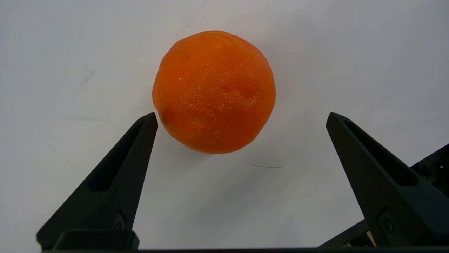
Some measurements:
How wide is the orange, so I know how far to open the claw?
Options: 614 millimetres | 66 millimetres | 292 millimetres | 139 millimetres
66 millimetres
